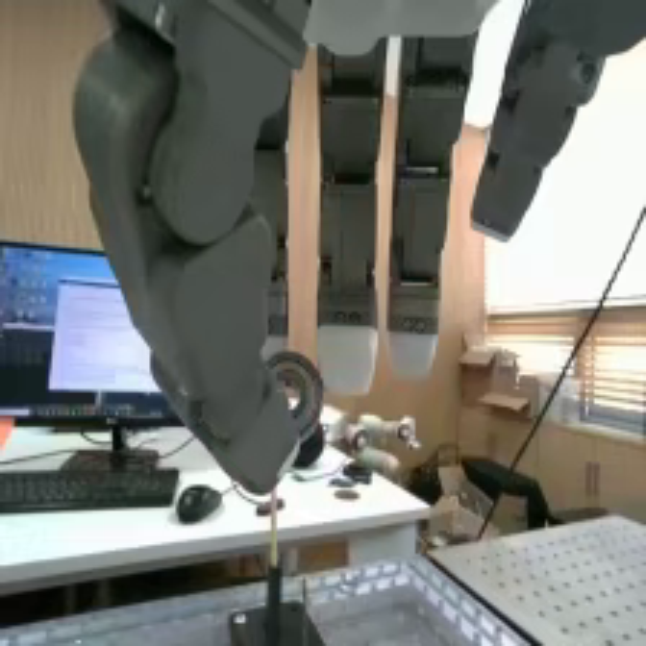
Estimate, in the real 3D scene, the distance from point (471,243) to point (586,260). 0.93 metres
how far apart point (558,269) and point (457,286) 0.76 metres
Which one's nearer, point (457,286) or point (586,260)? Point (586,260)
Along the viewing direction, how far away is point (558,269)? 2.87 metres
